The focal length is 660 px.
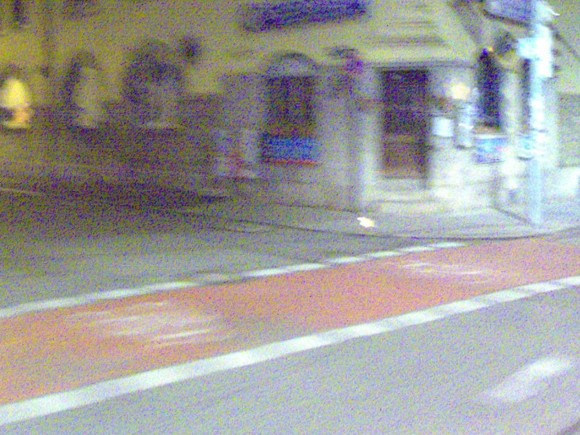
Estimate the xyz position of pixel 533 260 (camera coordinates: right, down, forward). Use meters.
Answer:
(2.88, 0.47, 8.90)

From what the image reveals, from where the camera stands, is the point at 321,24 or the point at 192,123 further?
the point at 192,123

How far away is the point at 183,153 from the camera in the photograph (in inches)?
621

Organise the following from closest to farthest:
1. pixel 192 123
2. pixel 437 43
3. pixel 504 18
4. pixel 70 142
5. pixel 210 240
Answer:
pixel 210 240
pixel 437 43
pixel 504 18
pixel 192 123
pixel 70 142

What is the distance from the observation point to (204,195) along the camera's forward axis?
15.1 meters

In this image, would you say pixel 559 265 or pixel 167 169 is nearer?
pixel 559 265

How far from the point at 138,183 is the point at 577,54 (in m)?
11.6

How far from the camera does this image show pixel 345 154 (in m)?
13.0

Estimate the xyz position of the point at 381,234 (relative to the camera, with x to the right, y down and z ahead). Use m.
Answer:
(1.36, 0.22, 10.72)

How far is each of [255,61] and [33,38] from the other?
31.3 feet

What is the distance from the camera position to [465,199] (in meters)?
13.4

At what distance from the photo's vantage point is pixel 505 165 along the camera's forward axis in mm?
14786

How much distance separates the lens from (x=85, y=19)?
17.7m

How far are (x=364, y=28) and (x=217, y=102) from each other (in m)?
3.99

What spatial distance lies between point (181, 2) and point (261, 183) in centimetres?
477

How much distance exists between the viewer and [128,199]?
1445 centimetres

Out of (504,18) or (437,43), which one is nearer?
(437,43)

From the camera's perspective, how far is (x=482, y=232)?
11478mm

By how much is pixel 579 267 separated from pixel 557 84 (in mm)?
9621

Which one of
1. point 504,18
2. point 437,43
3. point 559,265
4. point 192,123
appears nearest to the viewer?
point 559,265

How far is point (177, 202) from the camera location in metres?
13.8

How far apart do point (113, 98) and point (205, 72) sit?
3.52 metres

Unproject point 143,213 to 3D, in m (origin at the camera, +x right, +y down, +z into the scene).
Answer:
(-2.76, -0.05, 12.30)
